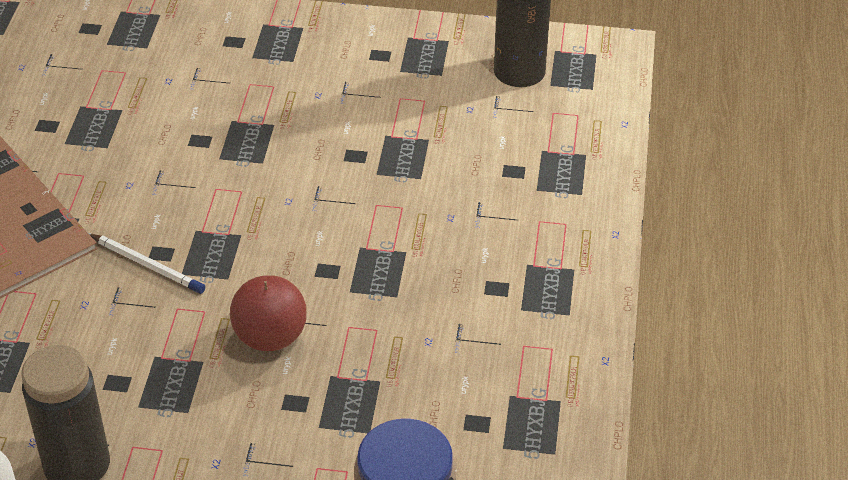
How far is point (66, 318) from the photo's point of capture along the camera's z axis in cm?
166.3

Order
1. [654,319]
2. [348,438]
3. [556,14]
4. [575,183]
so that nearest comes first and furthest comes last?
[348,438], [575,183], [654,319], [556,14]

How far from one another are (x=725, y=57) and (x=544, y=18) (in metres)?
1.373

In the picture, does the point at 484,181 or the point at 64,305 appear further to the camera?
the point at 484,181

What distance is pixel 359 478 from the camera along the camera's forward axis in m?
1.378

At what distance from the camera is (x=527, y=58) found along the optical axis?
1.881 metres

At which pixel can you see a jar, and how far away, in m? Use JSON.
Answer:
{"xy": [65, 414], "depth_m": 1.436}

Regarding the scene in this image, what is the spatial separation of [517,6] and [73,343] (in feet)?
1.972

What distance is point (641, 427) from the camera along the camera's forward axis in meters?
2.539

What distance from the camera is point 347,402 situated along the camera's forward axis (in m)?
1.590

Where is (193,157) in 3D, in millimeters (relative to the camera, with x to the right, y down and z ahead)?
(-251, -90, 1827)

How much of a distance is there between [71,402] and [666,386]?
134.9 cm

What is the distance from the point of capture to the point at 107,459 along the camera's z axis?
152.3 centimetres

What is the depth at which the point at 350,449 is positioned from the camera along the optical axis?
1552 millimetres

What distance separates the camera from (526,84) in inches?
75.16

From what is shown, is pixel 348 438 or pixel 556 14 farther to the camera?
pixel 556 14

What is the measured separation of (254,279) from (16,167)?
0.351 m

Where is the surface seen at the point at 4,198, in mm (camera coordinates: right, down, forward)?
(-443, -44, 1767)
